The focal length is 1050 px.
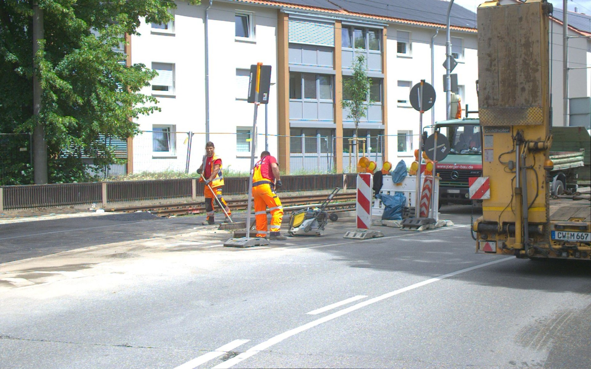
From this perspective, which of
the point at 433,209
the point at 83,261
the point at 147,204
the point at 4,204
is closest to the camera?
the point at 83,261

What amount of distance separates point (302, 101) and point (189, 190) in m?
18.0

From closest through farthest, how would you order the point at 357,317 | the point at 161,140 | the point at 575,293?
the point at 357,317 → the point at 575,293 → the point at 161,140

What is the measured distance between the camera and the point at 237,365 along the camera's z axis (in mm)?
7915

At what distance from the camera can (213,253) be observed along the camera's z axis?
15.9m

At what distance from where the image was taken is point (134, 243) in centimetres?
1722

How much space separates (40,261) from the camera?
48.2 ft

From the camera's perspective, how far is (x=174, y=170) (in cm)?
3669

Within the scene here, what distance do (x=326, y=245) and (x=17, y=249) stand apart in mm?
5024

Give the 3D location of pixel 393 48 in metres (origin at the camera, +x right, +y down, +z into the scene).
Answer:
(5.12, -6.72, 53.82)

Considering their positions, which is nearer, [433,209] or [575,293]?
[575,293]

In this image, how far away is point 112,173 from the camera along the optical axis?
34.0m

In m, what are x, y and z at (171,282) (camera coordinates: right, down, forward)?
(-1.46, 1.22, 12.68)

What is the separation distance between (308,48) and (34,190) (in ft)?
81.9

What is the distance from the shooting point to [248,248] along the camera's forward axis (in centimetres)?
1696

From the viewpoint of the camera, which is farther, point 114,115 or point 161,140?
point 161,140

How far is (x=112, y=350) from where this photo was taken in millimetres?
8467

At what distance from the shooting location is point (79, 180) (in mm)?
31301

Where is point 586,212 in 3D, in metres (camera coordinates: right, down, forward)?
(3.75, 0.40, 13.50)

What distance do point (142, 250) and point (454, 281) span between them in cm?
537

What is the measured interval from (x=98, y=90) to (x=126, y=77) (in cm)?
197

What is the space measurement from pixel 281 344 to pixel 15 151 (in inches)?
942

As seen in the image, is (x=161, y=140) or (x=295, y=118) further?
(x=295, y=118)
